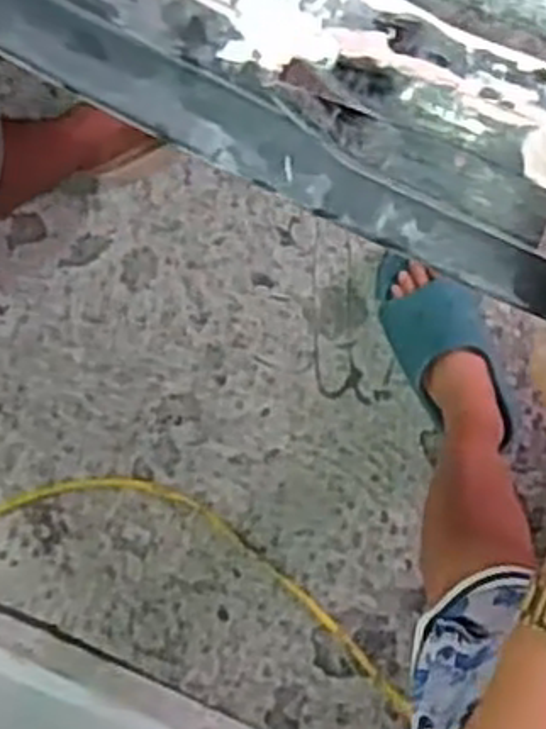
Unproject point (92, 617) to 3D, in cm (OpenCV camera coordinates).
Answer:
(-21.3, 30.0, 147.0)

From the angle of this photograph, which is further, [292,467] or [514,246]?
[292,467]

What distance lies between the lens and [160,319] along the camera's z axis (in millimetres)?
1361

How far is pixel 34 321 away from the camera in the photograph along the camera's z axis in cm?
139.9

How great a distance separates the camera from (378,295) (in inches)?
50.49

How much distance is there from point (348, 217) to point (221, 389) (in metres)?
0.899

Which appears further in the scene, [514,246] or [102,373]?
[102,373]

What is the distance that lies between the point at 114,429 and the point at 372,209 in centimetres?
98.0

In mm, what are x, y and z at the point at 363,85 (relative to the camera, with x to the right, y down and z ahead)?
(38, -118, 459)

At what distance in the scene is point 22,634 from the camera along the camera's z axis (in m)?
1.454

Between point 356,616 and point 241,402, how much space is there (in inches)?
11.30

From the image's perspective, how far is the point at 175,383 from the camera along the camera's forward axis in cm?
137.6

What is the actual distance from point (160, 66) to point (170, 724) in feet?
3.394

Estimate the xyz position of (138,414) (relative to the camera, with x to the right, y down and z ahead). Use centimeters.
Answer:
(-15.9, 5.5, 140.1)

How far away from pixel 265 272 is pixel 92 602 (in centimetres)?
46.4

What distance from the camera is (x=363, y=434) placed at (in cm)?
133.2

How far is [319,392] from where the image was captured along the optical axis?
1336 millimetres

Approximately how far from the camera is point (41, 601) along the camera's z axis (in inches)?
58.35

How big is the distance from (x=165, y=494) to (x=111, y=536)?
88mm

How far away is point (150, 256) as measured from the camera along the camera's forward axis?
135.3 cm
